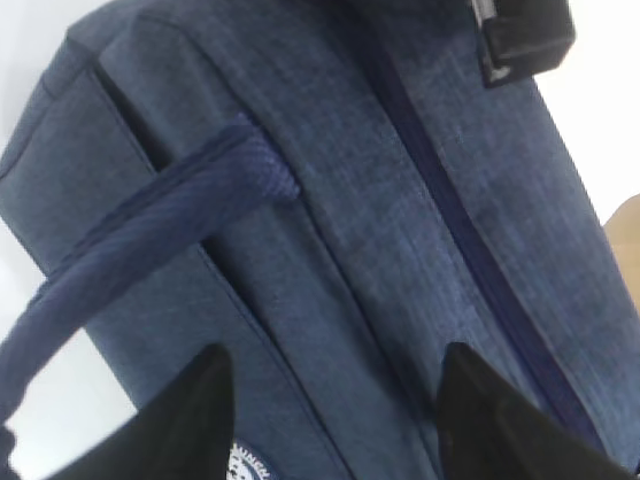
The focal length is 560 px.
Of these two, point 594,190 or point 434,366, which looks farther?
point 594,190

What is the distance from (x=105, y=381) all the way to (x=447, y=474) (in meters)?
0.241

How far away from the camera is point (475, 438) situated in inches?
3.74

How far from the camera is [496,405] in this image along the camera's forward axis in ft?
0.295

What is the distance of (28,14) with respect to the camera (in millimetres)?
239

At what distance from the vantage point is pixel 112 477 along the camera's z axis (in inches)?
2.86

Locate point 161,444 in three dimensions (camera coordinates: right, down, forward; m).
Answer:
(-0.022, 0.029, 0.080)

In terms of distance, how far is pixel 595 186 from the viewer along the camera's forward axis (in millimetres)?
419

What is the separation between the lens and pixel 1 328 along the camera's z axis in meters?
0.289

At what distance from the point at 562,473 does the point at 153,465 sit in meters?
0.053

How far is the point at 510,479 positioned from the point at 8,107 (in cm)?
28.9

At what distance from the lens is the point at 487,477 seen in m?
0.089

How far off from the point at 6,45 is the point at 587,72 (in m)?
0.371

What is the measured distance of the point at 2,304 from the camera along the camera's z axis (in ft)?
0.948

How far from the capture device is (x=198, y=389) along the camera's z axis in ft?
0.314

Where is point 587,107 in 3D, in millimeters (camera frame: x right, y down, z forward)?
(196, -97, 413)

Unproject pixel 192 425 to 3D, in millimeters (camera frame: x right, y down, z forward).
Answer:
(-20, 29, 89)

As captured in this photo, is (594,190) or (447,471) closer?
(447,471)

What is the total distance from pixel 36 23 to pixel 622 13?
1.300ft

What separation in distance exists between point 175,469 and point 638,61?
1.529ft
